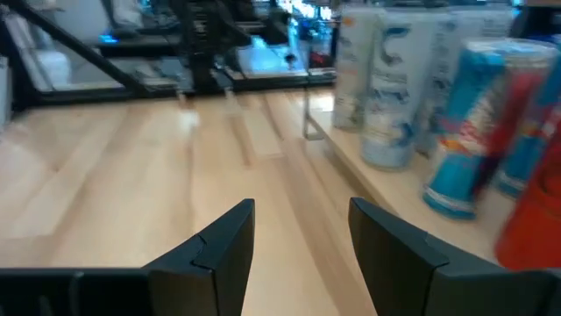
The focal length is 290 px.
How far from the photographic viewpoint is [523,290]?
4.0 cm

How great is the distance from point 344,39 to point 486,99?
20.2 cm

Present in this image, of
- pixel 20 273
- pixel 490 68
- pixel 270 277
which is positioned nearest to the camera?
pixel 20 273

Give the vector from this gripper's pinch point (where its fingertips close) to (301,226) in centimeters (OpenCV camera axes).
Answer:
(1.3, 5.2, 19.1)

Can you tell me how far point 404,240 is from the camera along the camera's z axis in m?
0.07

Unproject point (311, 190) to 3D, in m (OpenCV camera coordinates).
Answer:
(0.041, 0.038, 0.354)

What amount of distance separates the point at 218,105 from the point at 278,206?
0.36m

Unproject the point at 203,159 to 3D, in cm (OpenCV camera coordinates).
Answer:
(-11.1, -0.1, 42.1)

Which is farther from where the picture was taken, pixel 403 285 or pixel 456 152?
pixel 456 152

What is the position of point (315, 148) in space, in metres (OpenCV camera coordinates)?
(0.057, -0.018, 0.450)

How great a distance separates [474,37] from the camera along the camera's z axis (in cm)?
26.6

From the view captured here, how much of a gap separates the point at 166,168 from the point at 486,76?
0.37m

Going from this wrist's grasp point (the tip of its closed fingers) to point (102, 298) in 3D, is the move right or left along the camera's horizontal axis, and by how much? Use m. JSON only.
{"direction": "left", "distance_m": 0.032}

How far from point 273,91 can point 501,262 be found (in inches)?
23.38

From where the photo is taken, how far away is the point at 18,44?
547 millimetres

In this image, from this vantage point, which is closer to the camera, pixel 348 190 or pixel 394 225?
pixel 394 225

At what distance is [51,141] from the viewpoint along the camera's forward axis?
474 mm

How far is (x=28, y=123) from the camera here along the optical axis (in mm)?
540

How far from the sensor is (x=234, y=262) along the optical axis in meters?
0.07

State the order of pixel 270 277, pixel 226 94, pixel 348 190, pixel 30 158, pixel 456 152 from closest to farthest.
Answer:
pixel 456 152 → pixel 270 277 → pixel 348 190 → pixel 30 158 → pixel 226 94

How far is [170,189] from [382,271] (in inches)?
12.74

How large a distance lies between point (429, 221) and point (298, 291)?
0.414ft

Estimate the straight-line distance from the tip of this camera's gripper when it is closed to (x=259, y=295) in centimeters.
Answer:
15.5

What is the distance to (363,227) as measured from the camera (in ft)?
0.30

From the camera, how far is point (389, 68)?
25.7 centimetres

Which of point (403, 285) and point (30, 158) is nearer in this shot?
point (403, 285)

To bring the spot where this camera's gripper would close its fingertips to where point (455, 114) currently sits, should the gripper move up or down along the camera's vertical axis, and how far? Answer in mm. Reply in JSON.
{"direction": "up", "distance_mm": 52}
